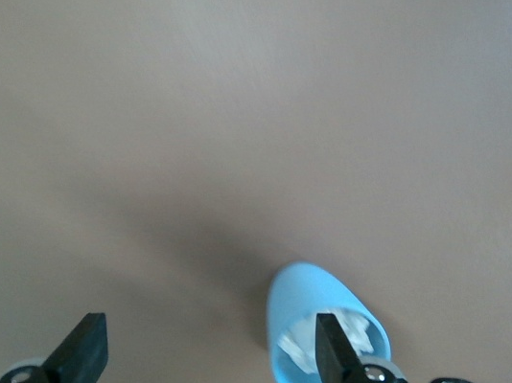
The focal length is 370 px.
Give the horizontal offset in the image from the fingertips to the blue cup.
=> right by 62 mm
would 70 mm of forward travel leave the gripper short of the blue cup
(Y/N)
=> Y
